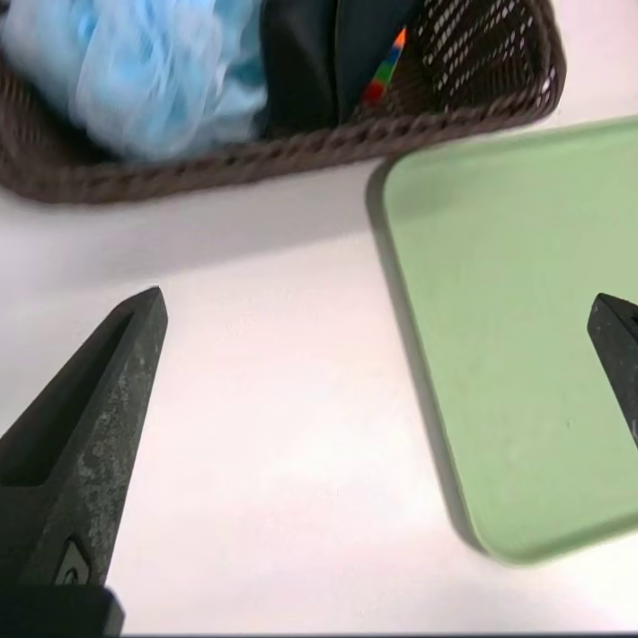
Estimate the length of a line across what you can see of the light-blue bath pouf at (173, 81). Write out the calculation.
True span ≈ 11.7 cm
Edge pixels: (29, 81), (266, 81)
Apparent span = 266 - 29 = 237 px
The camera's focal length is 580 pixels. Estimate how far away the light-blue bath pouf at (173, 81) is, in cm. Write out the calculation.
Depth = focal length * true span / apparent span = 580 * 11.7 / 237 = 28.6 cm
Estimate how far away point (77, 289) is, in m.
0.348
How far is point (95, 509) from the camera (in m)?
0.084
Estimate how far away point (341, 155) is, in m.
0.287
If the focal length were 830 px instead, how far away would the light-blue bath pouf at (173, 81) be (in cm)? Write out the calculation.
Depth = focal length * true span / apparent span = 830 * 11.7 / 237 = 41.0 cm
